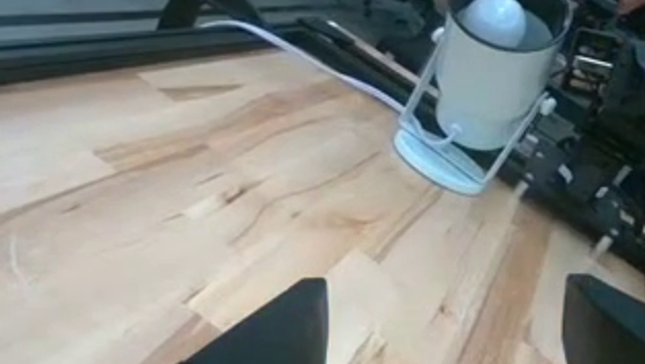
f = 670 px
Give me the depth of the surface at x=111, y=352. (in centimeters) Approximately 29.5 cm
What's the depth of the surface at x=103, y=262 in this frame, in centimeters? Approximately 33.9 cm
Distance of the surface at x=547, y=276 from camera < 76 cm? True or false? True
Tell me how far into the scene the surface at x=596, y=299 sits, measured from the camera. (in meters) Approximately 0.090 m
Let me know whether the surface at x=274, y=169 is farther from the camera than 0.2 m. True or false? True
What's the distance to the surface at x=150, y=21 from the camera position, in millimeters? Approximately 3011 mm
